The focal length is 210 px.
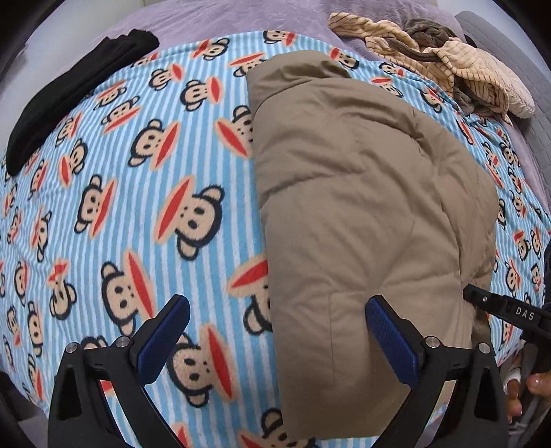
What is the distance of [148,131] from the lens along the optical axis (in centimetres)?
23.3

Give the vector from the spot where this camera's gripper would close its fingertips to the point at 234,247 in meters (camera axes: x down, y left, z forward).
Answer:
(-0.022, 0.041, 0.077)

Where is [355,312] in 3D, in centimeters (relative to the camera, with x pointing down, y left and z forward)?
(4.7, -4.7, 11.4)

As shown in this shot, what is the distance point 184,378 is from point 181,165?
0.237 metres

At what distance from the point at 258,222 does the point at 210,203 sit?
0.184ft

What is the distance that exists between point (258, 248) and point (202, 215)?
6.9 centimetres

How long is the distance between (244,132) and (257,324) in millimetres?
227

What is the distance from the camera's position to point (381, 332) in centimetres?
9.1

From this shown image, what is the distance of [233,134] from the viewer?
244 mm

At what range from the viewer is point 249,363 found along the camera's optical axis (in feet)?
0.568

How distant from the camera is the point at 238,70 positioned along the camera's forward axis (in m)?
0.281

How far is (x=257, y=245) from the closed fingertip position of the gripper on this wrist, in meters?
0.085

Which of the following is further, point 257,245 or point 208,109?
point 208,109

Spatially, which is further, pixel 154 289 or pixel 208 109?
pixel 208 109

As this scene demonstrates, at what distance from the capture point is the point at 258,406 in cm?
15.7

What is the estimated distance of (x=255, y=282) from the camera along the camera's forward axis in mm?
199

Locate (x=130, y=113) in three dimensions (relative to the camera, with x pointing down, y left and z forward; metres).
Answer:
(-0.193, 0.235, 0.237)

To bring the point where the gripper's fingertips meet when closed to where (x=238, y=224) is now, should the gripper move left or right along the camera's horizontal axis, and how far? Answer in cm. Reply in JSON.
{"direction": "left", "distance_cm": 3.9}

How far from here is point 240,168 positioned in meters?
0.231

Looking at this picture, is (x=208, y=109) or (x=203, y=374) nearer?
(x=203, y=374)

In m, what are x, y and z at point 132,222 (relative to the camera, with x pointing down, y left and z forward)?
(-0.013, 0.164, 0.200)

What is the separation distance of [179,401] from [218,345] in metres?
0.084

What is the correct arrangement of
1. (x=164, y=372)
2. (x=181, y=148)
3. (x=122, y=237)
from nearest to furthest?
(x=164, y=372) < (x=122, y=237) < (x=181, y=148)

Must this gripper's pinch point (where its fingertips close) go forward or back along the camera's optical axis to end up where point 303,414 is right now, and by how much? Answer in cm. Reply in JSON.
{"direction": "back", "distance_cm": 2.1}

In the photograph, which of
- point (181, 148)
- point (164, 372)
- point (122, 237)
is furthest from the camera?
point (181, 148)

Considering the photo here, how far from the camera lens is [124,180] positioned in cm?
21.1

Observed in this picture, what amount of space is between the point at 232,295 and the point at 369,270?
128 mm
